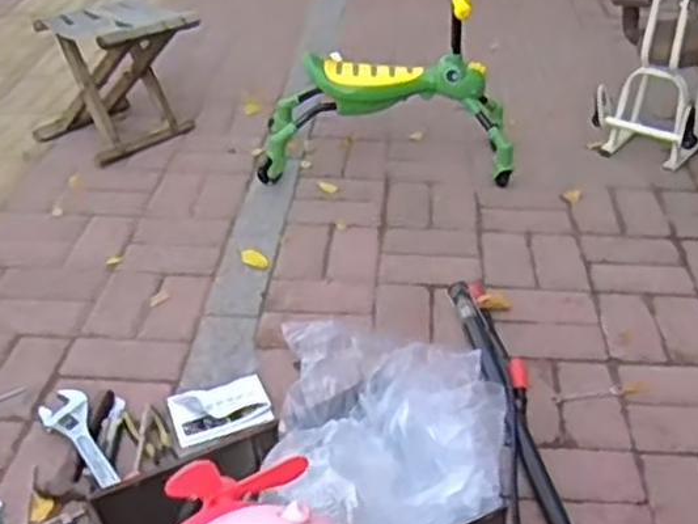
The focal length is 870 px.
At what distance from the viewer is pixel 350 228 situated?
1726 millimetres

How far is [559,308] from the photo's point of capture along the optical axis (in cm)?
151.1

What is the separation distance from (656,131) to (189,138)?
1.065m

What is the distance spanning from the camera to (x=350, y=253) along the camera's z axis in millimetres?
1657

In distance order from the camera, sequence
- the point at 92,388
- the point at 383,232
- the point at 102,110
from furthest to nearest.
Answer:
the point at 102,110
the point at 383,232
the point at 92,388

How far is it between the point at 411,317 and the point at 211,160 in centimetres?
68.2

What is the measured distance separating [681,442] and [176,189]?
1110mm

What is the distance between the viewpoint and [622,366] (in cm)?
139.4

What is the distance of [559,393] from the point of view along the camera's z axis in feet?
4.400

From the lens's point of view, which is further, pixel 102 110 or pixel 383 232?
pixel 102 110

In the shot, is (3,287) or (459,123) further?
(459,123)

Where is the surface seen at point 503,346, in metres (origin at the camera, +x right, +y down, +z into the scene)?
(0.257, 0.140, 1.436)

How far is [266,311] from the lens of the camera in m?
1.522

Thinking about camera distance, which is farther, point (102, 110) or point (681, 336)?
point (102, 110)

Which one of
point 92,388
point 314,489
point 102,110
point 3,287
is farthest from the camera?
point 102,110

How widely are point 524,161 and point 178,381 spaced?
3.159 ft

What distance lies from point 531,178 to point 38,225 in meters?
1.028

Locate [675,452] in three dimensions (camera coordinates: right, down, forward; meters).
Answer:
(0.469, 0.274, 1.236)

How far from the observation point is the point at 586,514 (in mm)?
1145

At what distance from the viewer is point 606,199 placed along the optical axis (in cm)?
182.5

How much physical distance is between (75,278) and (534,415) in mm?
849

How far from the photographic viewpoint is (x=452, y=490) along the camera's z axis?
0.951m

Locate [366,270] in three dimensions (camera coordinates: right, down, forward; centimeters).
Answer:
(3.2, 1.6, 160.7)
